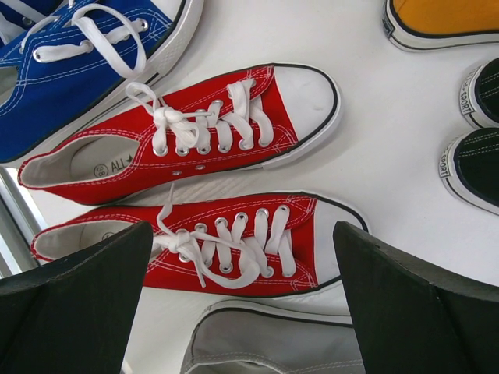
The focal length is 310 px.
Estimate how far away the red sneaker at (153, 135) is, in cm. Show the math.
Actual size ≈ 23.7 cm
Edge pixels: (25, 163), (339, 96)
Size in the image = √((339 - 25)² + (163 - 96)²) = 321 px
Distance = focal length · actual size / size in the image = 310 · 23.7 / 321 = 22.9 cm
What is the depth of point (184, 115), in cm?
21.3
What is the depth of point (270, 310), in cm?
25.5
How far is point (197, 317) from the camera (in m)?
0.274
